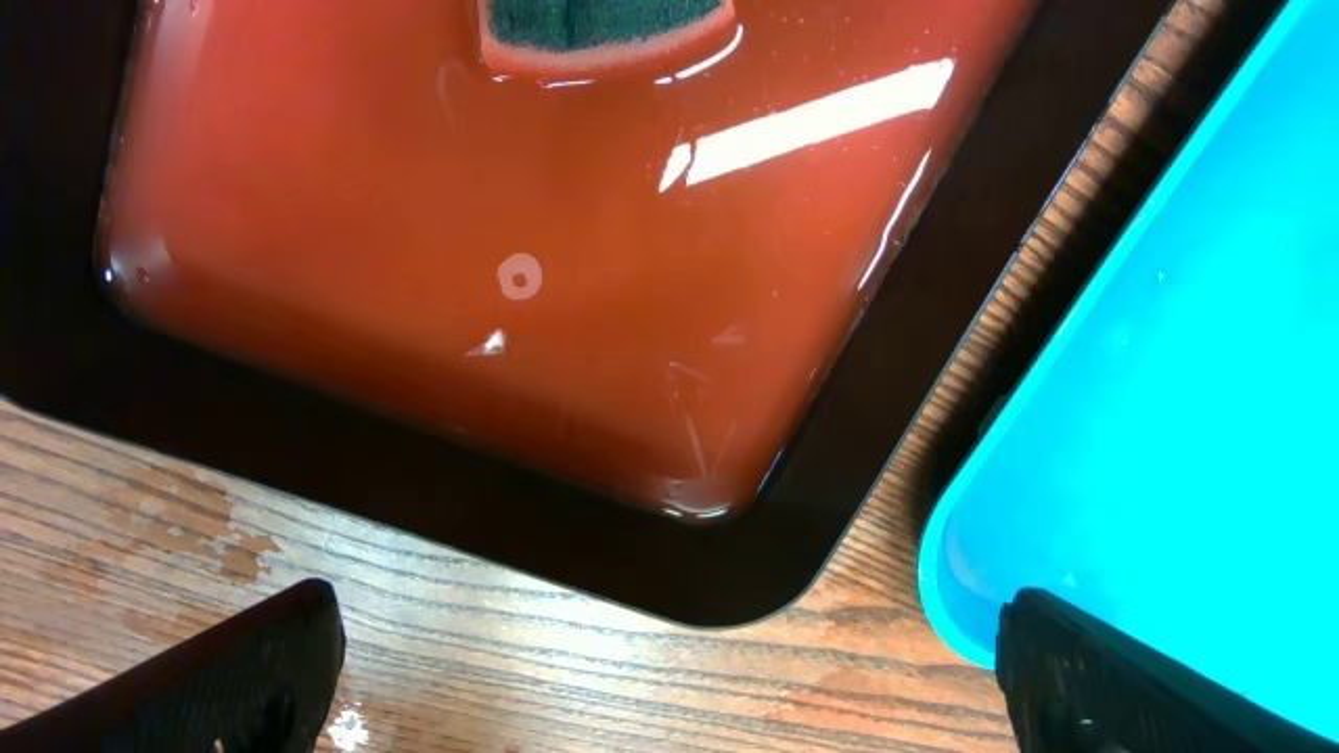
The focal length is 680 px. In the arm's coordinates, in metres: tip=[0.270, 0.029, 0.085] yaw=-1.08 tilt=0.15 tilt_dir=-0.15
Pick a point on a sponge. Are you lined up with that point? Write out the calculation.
Sponge: at (547, 38)
Spot straight below the gripper: (639, 395)
Gap right in the image ≈ -0.018 m
Gap up in the image ≈ 0.082 m
Image right, in the arm's axes = (cos(yaw), sin(yaw)) = (cos(-1.08), sin(-1.08)) = (0.471, -0.882)
Image up, in the arm's axes = (-sin(yaw), cos(yaw)) = (0.882, 0.471)
Move = gap right × image right + gap up × image up = -0.018 × (0.471, -0.882) + 0.082 × (0.882, 0.471) = (0.064, 0.054) m
Target = tip + move = (0.270, 0.029) + (0.064, 0.054) = (0.334, 0.083) m
Length of the move = √(0.064² + 0.054²) = 0.084 m
Lined up (within 0.02 m)? 0.084 ≥ 0.02, so no
